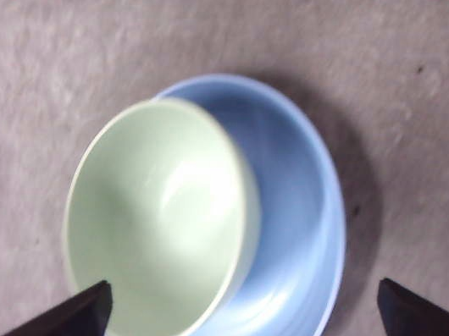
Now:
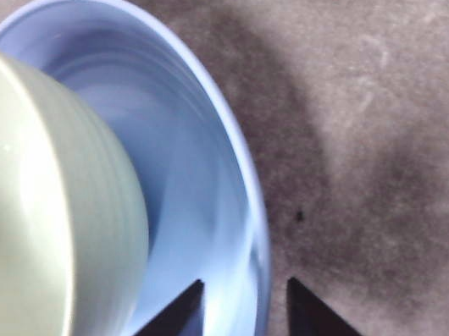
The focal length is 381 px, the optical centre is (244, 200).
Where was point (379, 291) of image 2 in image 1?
[410, 250]
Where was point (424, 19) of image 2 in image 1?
[429, 95]
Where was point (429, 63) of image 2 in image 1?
[434, 118]
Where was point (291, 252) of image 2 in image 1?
[351, 232]
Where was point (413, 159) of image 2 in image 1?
[427, 170]
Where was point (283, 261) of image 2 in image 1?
[346, 237]
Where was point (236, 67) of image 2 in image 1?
[315, 120]
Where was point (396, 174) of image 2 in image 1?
[418, 179]
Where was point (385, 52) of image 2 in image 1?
[408, 112]
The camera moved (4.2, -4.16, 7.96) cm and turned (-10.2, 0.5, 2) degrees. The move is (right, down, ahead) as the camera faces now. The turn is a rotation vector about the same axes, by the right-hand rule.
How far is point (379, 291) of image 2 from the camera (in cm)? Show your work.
Same point in image 1: (410, 250)
Lens distortion: small
Corrected for the turn = (410, 250) rotated by (10.2, -0.5, -2) degrees = (406, 176)
Shift in y = 176 − 291 = -115 px
Pixels from centre = 176 − 200 = -24 px
Depth = (focal length × move down − pixels from centre × move ahead) ÷ shift = (381 × (-4.16) − (-24) × 7.96) ÷ (-115) = (-1584.96 − (-191.04)) ÷ (-115) = -1393.92 ÷ (-115) = 12.1 cm
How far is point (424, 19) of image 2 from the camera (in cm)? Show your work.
Same point in image 1: (429, 95)
Lens distortion: small
Corrected for the turn = (429, 95) rotated by (10.2, -0.5, -2) degrees = (433, 11)
Shift in x = 433 − 424 = 9 px, too small to triangulate
Estimated depth ≈ 11.0 cm
